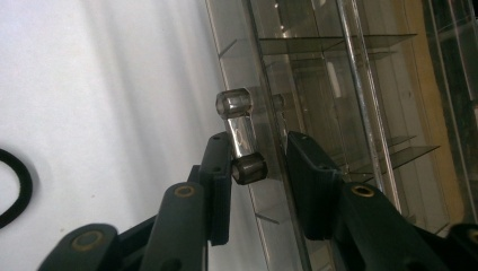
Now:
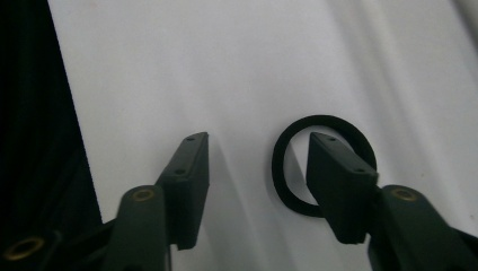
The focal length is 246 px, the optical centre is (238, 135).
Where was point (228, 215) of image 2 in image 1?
out of view
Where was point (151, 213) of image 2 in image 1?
on the gripper
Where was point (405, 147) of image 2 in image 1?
[78, 170]
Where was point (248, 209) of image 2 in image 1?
out of view
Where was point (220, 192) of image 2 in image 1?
out of view
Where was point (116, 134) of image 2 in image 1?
out of view
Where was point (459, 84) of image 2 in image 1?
[147, 118]
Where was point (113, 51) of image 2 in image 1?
out of view
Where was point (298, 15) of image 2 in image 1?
out of view
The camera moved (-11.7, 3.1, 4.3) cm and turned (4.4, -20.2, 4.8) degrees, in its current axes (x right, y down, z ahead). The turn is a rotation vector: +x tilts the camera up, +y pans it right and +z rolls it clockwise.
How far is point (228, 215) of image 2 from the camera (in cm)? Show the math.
Same point in image 1: out of view, so can't triangulate
Depth by eye ≈ 10.3 cm
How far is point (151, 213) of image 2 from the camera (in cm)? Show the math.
Same point in image 1: it moves with the camera, so can't triangulate
Depth by eye ≈ 5.5 cm
